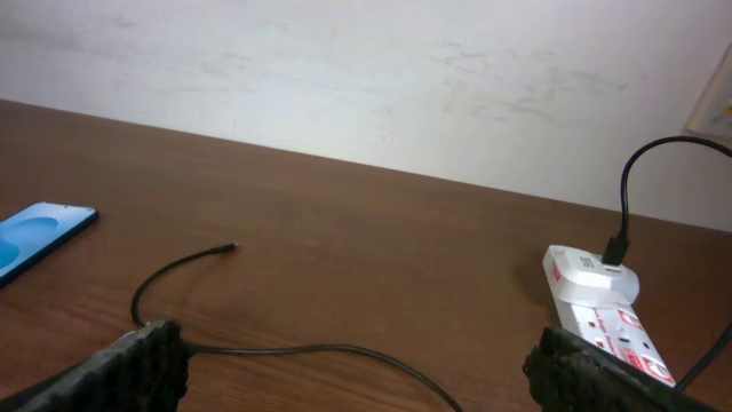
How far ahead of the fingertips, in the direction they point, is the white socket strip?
about 195 mm
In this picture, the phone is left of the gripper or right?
left
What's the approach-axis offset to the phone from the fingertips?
about 259 mm
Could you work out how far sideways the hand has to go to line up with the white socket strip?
202 mm right
